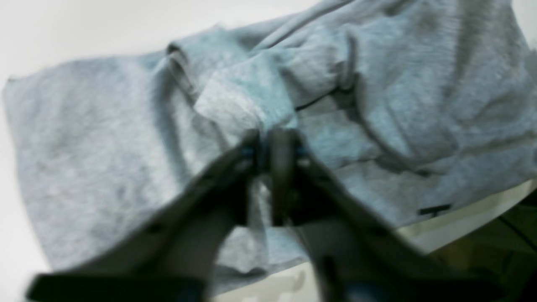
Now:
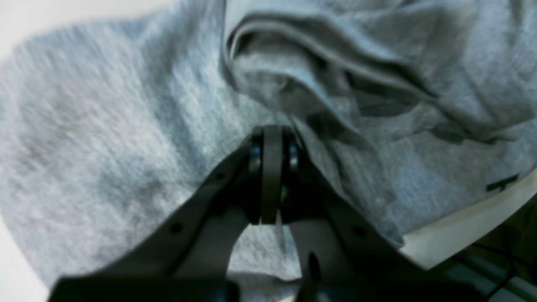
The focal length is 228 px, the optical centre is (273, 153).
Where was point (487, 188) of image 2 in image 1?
[420, 213]
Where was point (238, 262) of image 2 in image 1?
hidden
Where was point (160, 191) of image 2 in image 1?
[151, 183]
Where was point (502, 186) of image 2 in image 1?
[435, 212]
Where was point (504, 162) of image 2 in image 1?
[436, 192]
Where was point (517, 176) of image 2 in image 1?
[449, 205]
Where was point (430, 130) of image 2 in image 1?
[375, 160]
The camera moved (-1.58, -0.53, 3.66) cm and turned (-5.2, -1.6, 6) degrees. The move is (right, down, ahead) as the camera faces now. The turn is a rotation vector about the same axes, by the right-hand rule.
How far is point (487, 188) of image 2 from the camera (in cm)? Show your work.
Same point in image 1: (420, 213)
Lens distortion: small
Corrected for the turn = (420, 213) rotated by (5.2, 1.6, -6) degrees = (431, 176)
Disparity in x = 431 − 487 = -56 px
Pixels from centre = 431 − 273 = 158 px
Depth = (focal length × move right − pixels from centre × move ahead) / disparity = (228 × (-1.58) − 158 × 3.66) / (-56) = (-360.24 − 578.28) / (-56) = -938.52 / (-56) = 16.8 cm
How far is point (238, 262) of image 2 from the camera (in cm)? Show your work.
Same point in image 1: hidden, so can't triangulate
Depth ≈ 14.4 cm
